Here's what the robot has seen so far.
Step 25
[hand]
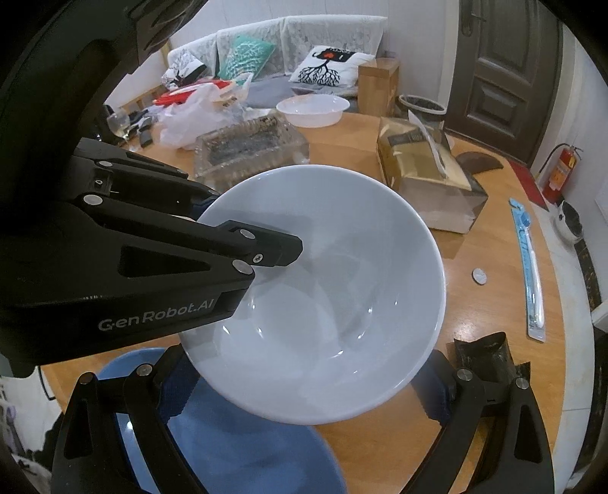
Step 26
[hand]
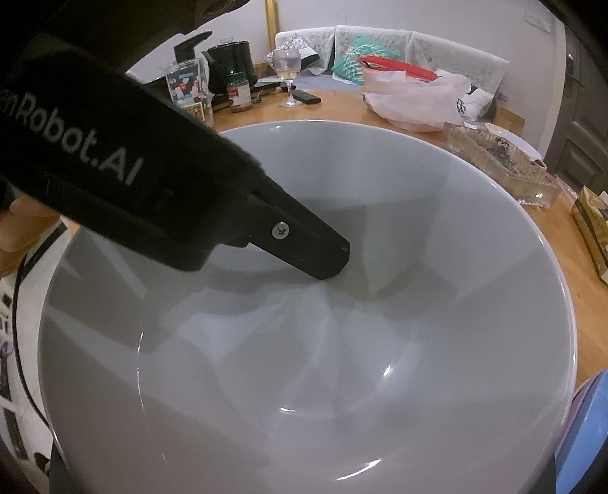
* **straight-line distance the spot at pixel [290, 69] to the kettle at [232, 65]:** 188 mm.
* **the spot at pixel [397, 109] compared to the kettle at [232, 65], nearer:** The spot at pixel [397, 109].
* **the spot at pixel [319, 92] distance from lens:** 518 mm.
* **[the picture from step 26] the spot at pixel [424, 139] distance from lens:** 292 mm.
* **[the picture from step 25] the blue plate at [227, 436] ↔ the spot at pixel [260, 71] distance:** 1720 mm.
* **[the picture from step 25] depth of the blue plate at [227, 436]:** 121 mm.
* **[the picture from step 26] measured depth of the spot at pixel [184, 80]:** 232 mm.
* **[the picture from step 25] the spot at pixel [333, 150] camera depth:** 332 mm.
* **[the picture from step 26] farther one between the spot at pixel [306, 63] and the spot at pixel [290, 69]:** The spot at pixel [306, 63].
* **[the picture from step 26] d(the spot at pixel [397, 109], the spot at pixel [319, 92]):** 347 mm.
